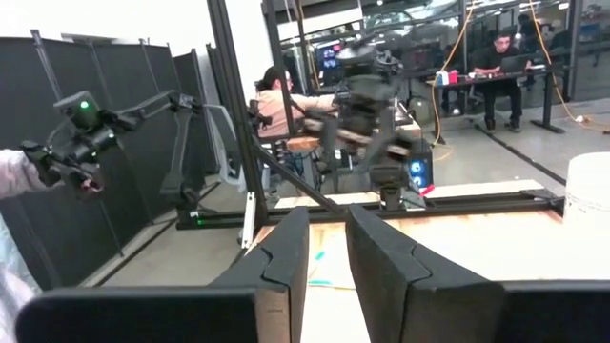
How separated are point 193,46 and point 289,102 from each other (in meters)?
2.295

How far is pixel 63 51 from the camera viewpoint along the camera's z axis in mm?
2248

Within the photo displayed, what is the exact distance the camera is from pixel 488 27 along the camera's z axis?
153.37 inches

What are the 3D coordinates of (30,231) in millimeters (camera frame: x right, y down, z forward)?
(-1748, 407, 1955)

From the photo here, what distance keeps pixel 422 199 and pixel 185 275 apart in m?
1.877

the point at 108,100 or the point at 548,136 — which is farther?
the point at 548,136

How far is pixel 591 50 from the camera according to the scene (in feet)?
12.572

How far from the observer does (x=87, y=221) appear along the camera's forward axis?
92.00 inches

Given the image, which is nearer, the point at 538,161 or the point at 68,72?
the point at 68,72

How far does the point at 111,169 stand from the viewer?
2.596 m

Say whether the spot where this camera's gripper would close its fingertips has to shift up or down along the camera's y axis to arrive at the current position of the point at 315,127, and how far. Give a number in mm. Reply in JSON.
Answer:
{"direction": "up", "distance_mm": 85}

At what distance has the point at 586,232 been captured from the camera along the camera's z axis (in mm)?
422

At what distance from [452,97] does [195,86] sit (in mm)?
3103

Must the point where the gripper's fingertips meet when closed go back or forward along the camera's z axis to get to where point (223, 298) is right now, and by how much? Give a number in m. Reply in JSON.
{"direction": "back", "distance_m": 0.074}

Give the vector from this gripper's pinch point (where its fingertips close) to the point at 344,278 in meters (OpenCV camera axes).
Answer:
(0.070, 0.198, 0.494)

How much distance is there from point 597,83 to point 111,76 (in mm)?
5570

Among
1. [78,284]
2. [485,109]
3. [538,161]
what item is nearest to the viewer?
[78,284]

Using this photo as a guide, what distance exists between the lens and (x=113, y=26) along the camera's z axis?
3.118 metres

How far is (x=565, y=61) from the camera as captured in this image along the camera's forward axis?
3.901 metres

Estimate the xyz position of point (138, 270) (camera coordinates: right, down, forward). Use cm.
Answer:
(-123.7, 77.1, 230.7)

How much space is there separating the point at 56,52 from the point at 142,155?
106.0 centimetres

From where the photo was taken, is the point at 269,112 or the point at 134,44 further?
the point at 134,44

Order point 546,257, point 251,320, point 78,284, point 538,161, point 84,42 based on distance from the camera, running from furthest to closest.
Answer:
point 538,161 → point 84,42 → point 78,284 → point 546,257 → point 251,320

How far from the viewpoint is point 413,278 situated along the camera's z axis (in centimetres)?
6.0

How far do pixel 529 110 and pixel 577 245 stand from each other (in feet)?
14.585

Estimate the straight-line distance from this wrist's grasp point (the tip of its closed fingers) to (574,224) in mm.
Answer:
504

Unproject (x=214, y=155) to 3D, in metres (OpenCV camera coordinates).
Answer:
(-1.134, -0.153, 3.972)
